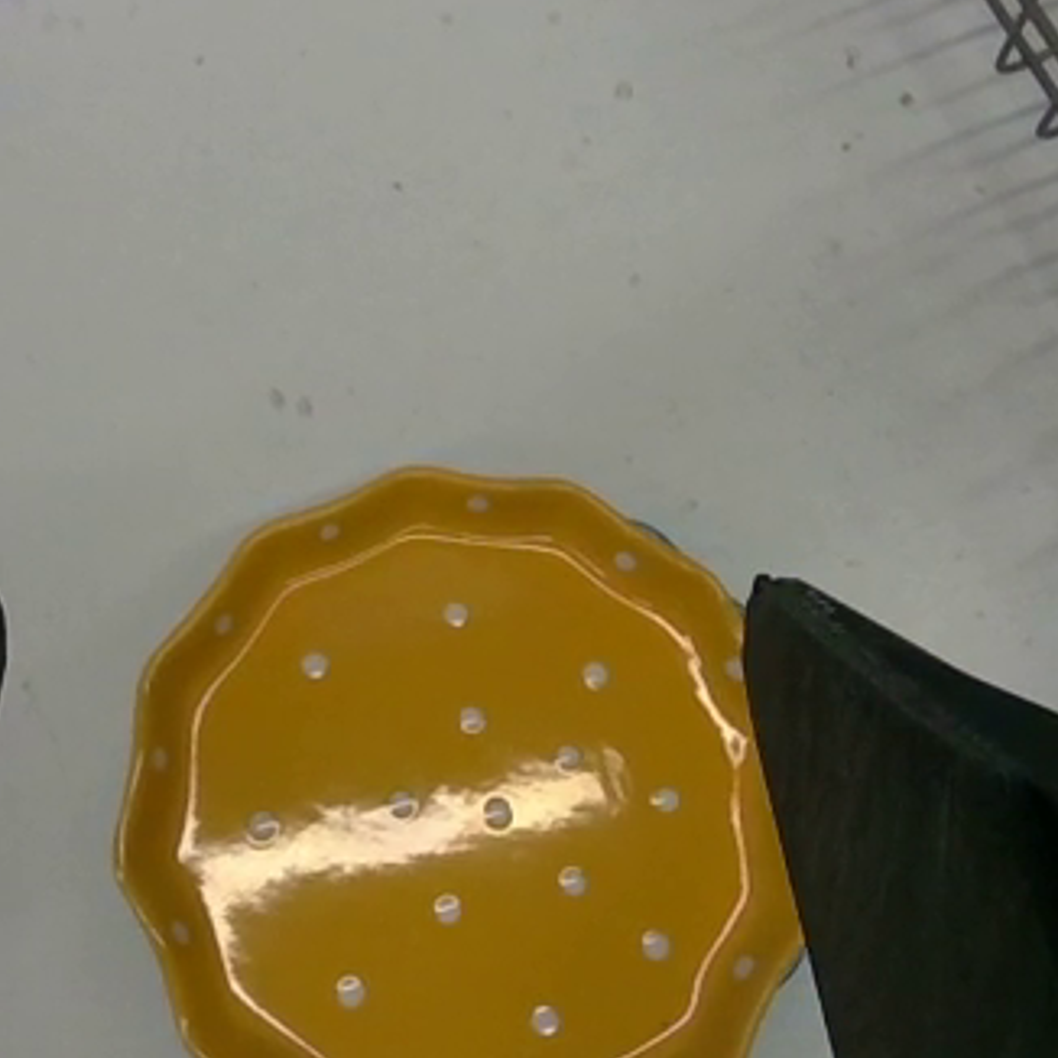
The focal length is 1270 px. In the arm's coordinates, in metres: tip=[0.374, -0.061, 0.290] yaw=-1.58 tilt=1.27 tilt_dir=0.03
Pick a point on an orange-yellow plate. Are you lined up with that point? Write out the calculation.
Orange-yellow plate: at (455, 884)
Spot straight below the gripper: (505, 814)
Offset right in the image ≈ -0.014 m
Offset up in the image ≈ -0.018 m
Image right, in the arm's axes = (cos(yaw), sin(yaw)) = (cos(-1.58), sin(-1.58)) = (-0.009, -1.000)
Image up, in the arm's axes = (-sin(yaw), cos(yaw)) = (1.000, -0.009)
Move = offset right × image right + offset up × image up = -0.014 × (-0.009, -1.000) + (-0.018) × (1.000, -0.009) = (-0.018, 0.014) m
New position = tip + move = (0.374, -0.061) + (-0.018, 0.014) = (0.356, -0.047) m
Distance to move = √((-0.018)² + 0.014²) = 0.023 m
Lined up (within 0.02 m)? 0.023 ≥ 0.02, so no
